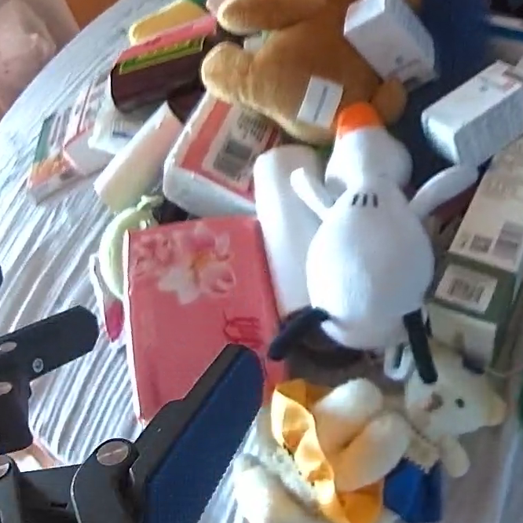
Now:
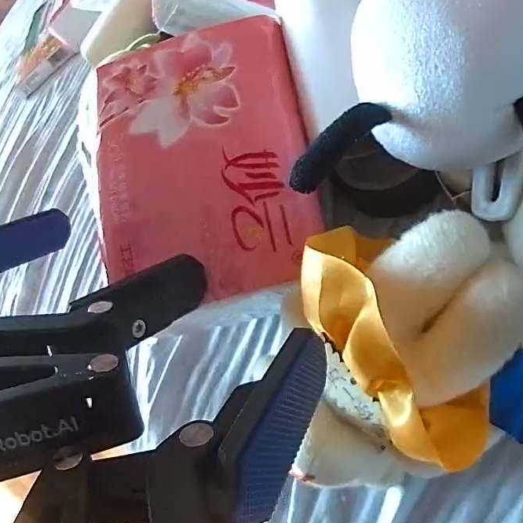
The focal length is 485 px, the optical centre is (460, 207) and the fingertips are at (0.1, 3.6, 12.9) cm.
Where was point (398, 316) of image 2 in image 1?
[327, 438]
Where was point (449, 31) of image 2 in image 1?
[364, 274]
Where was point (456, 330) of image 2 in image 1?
[360, 450]
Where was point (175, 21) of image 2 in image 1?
[181, 196]
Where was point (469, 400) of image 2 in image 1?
[368, 491]
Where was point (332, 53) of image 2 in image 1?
[294, 259]
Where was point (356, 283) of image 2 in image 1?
[304, 417]
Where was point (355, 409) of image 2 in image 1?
[300, 490]
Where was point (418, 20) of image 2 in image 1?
[346, 264]
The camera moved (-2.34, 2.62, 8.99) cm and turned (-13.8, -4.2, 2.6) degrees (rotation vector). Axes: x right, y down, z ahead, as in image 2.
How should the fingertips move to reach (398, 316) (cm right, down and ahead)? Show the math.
In image 1: (327, 438)
Lens distortion: too large to triangulate
Depth ≈ 11.8 cm
Right of the camera = (x − centre x) × depth ÷ focal length = (398 − 460) × 11.8 ÷ 485 = -1.5 cm
Down from the camera = (y − centre y) × depth ÷ focal length = (316 − 207) × 11.8 ÷ 485 = 2.7 cm
From the fingertips = (right, down, depth) − fingertips = (-1.5, 2.7, 11.8) − (0.1, 3.6, 12.9) = (-1.6, -0.9, -1.1) cm
Between the fingers? maybe
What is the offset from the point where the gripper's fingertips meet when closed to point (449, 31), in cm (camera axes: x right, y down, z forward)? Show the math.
In image 1: (364, 274)
Lens distortion: small
Corrected for the turn = (364, 274) rotated by (13.8, 4.2, -2.6) degrees = (401, 160)
Shift in y = 160 − 31 = 129 px
Pixels from centre = 160 − 207 = -47 px
Depth = (focal length × move down − pixels from centre × move ahead) ÷ shift = (485 × 2.62 − (-47) × 8.99) ÷ 129 = (1270.7 − (-422.53)) ÷ 129 = 1693.23 ÷ 129 = 13.1 cm
Right of the camera ≈ -0.3 cm
Down from the camera ≈ -5.0 cm
From the fingertips = (right, down, depth) − fingertips = (-0.3, -5.0, 13.1) − (0.1, 3.6, 12.9) = (-0.4, -8.6, 0.2) cm
Between the fingers? no
